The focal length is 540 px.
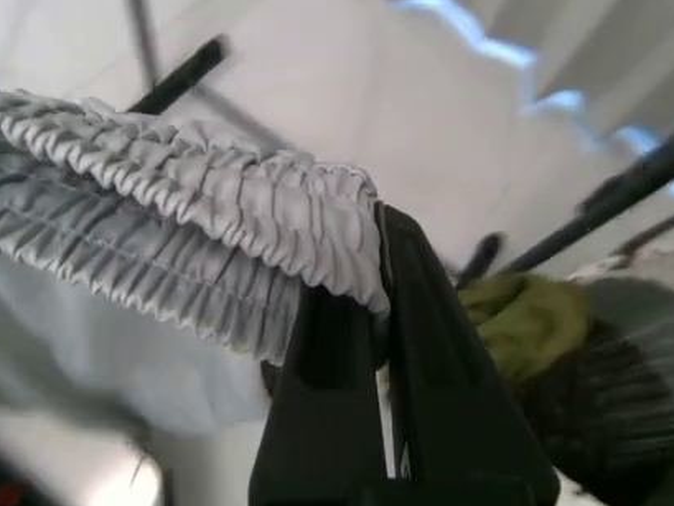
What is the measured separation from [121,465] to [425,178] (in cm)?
79.2

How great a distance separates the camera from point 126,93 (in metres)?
1.075

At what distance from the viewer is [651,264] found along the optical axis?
67.6 cm

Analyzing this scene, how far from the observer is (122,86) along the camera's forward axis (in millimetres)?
1081

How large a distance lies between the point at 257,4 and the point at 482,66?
0.556m

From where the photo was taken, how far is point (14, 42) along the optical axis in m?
1.070

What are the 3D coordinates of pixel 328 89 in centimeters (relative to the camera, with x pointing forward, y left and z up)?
(117.4, 1.8, 36.3)

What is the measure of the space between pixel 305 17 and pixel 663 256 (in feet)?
3.081

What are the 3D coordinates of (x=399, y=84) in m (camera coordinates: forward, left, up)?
(1.215, -0.144, 0.387)

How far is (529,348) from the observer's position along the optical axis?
52.4 centimetres

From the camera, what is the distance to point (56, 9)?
111.7 cm

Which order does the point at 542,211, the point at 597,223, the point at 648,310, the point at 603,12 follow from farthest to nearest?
the point at 542,211 → the point at 603,12 → the point at 648,310 → the point at 597,223

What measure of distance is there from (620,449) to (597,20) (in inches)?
31.19

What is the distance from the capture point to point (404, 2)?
4.245 feet

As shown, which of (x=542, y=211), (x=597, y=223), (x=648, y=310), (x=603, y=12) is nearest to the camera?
(x=597, y=223)

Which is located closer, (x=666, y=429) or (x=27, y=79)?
(x=666, y=429)

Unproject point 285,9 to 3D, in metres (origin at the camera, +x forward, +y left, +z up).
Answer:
(1.235, 0.120, 0.577)

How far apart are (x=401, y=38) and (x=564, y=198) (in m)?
0.533

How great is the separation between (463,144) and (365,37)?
1.149ft

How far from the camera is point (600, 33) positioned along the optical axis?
104.6 cm

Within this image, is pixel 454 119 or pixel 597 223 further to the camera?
pixel 454 119

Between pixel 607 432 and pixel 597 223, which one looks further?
pixel 607 432

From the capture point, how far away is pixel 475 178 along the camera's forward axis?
1.159 metres
